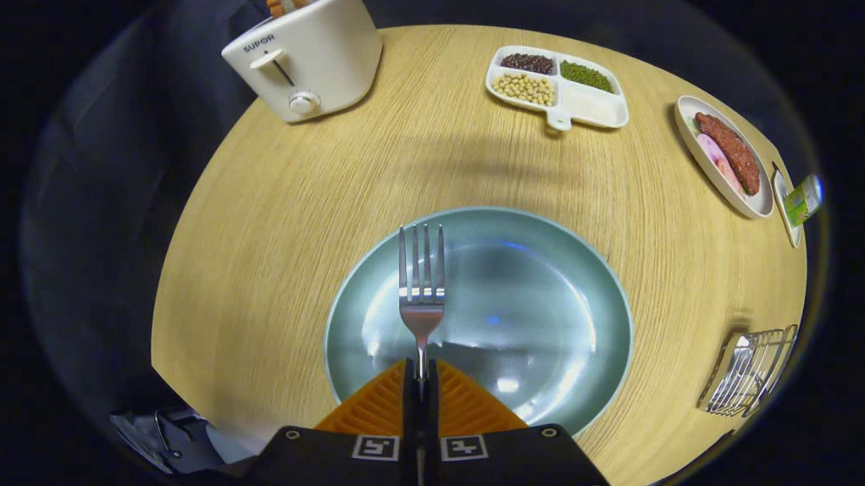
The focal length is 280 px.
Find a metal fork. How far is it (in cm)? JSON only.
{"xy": [420, 296], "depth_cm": 15.8}
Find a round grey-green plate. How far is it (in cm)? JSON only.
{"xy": [534, 332], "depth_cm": 18.0}
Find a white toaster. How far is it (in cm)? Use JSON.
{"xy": [303, 57], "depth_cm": 18.8}
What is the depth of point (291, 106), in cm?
25.3
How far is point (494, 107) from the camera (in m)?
0.257
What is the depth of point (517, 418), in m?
0.080
